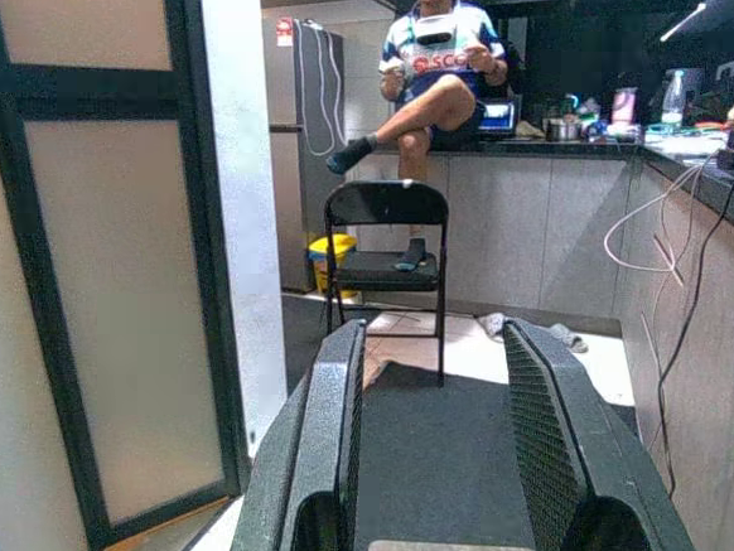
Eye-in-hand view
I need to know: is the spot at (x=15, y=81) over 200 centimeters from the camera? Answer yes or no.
No
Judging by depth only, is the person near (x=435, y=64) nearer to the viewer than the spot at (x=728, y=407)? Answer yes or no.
No
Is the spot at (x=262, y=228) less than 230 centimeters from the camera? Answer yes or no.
Yes
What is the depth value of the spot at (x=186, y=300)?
106.1 centimeters.
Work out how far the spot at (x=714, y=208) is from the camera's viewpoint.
Around 83.2 centimeters.
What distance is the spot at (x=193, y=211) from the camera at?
Around 102.3 centimeters.
